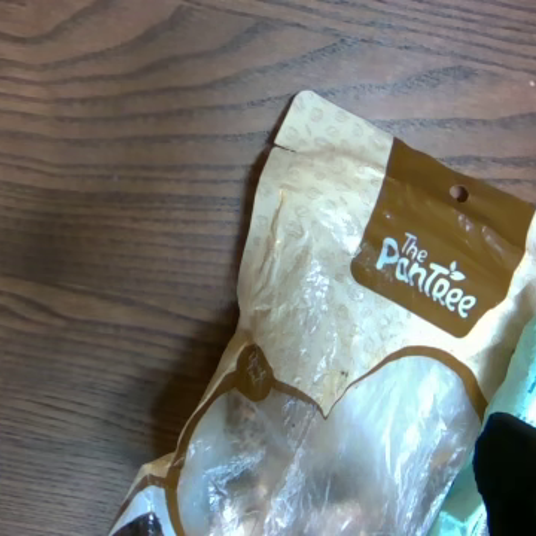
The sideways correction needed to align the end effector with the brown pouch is 0.072 m right.
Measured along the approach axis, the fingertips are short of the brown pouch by 0.093 m.
